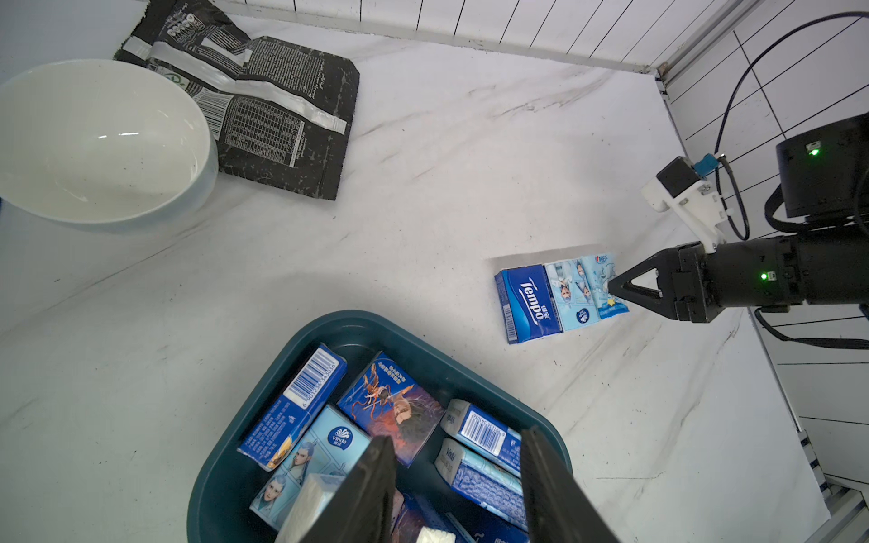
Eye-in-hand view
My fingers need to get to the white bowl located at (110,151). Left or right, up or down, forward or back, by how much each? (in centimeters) 26.3 centimetres left / 5.9 centimetres up / 18.9 centimetres forward
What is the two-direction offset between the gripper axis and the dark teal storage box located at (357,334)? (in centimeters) 7.6 centimetres left / 7.0 centimetres down
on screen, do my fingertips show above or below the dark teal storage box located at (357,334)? below
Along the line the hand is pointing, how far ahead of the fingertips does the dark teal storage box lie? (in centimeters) 14.2 centimetres
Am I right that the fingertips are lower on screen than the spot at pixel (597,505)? no
